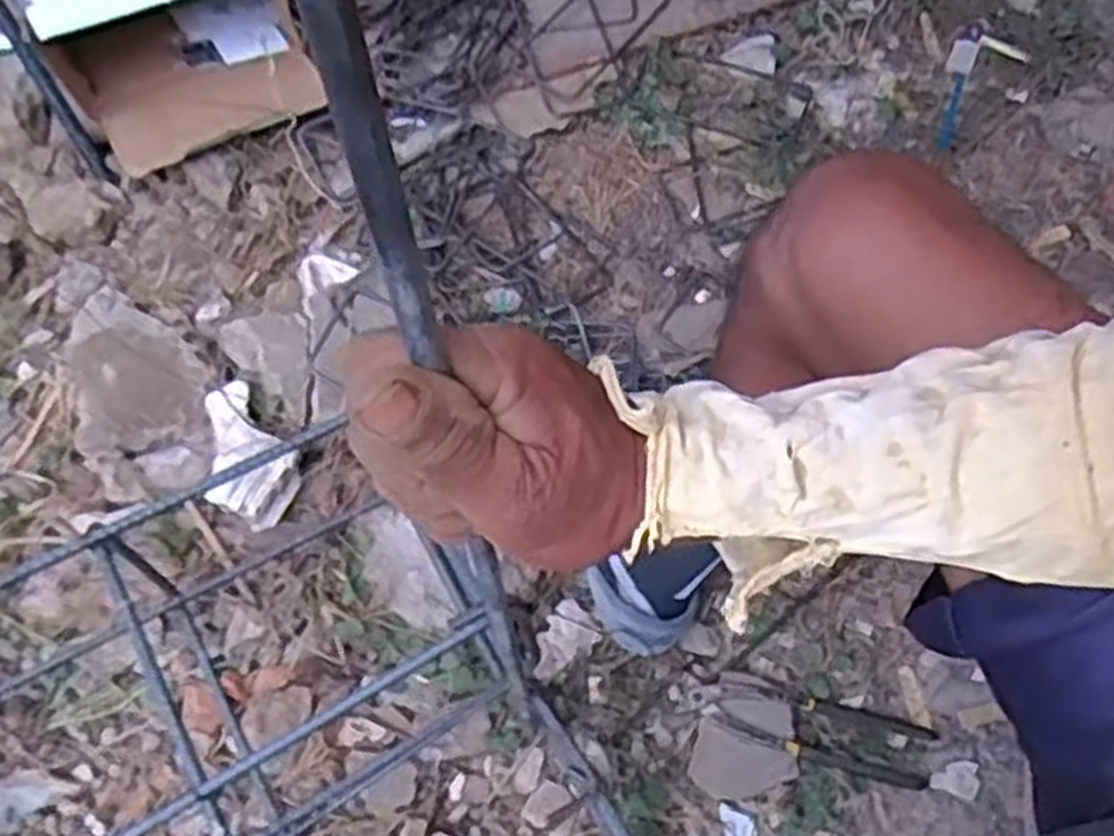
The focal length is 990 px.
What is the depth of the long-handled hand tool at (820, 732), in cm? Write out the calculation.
Edges: (702, 697), (933, 765)
Real size across the view ≈ 19.6 cm
Size in the image = √((933 − 702)² + (765 − 697)²) = 241 px
Depth = focal length × real size ÷ size in the image = 990 × 19.6 ÷ 241 = 80.5 cm
